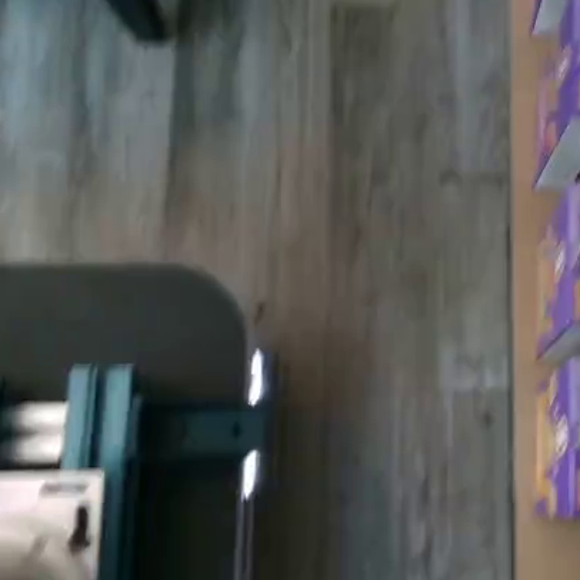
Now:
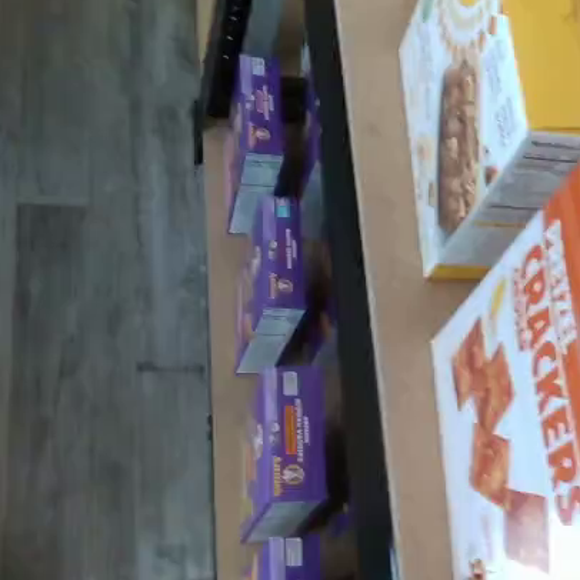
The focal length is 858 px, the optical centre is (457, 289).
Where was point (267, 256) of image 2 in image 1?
[577, 57]
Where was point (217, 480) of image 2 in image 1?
[515, 293]
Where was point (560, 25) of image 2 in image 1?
out of view
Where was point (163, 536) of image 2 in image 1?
[463, 344]
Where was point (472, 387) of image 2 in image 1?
out of view
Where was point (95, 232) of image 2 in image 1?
[402, 35]
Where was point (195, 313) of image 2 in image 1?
[496, 122]
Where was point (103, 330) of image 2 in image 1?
[410, 137]
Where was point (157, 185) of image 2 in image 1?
out of view
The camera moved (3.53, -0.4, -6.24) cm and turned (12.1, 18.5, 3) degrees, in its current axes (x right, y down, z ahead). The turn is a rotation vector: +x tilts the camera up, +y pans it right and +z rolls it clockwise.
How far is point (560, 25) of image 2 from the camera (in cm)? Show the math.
Match in image 1: out of view, so can't triangulate
Depth by eye ≈ 36.9 cm
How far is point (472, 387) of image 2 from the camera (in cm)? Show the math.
Match in image 1: out of view, so can't triangulate
Depth by eye ≈ 36.9 cm
